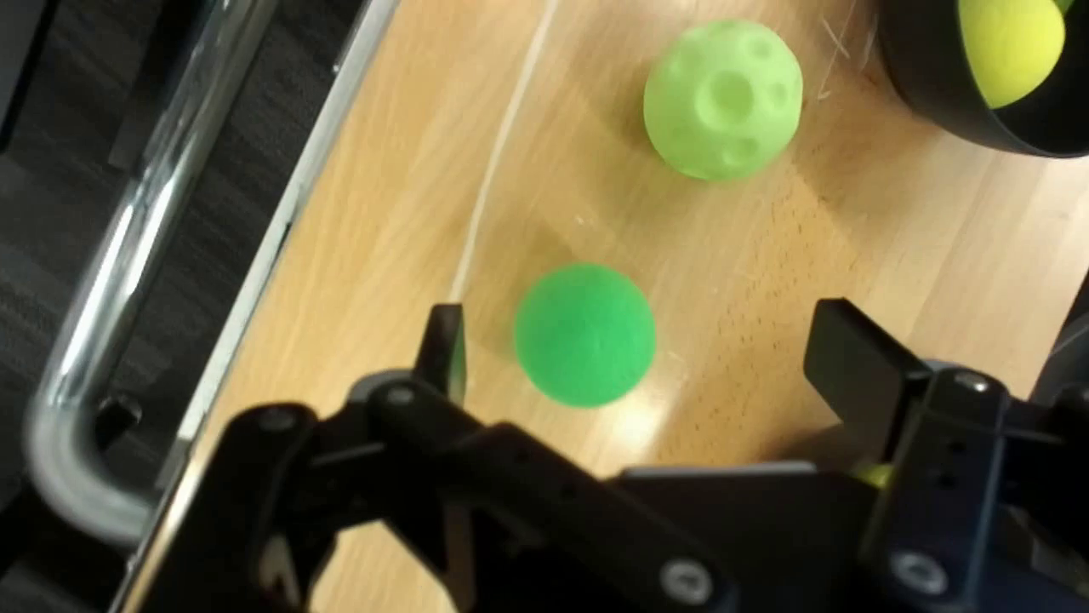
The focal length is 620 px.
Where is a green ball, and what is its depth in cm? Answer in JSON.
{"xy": [584, 335], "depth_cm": 23.3}
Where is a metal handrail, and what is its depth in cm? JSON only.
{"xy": [140, 256], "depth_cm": 24.8}
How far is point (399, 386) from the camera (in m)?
0.113
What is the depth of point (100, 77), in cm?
91.2
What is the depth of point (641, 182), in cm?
29.0
